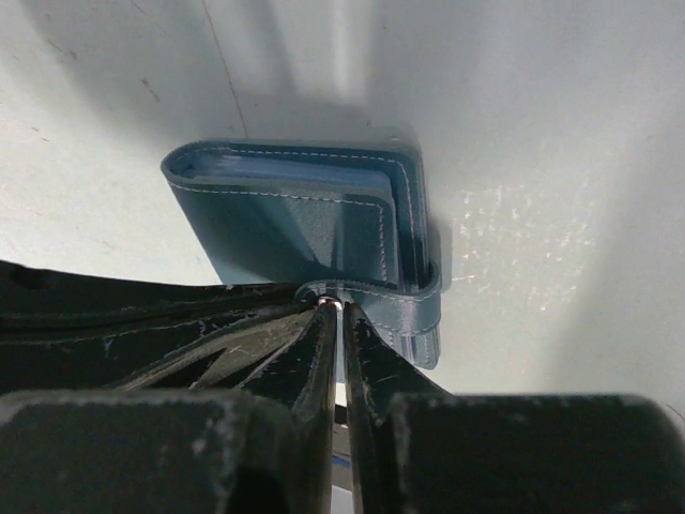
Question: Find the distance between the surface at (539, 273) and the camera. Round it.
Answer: Somewhere near 13 centimeters.

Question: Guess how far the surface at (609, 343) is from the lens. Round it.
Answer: Close to 15 centimeters.

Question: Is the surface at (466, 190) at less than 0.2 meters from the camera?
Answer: Yep

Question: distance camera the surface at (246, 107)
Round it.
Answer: 13 centimeters or so.

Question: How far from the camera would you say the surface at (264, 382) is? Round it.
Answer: The camera is 8 centimeters from the surface at (264, 382).

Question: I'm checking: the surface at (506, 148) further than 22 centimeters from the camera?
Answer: Nope

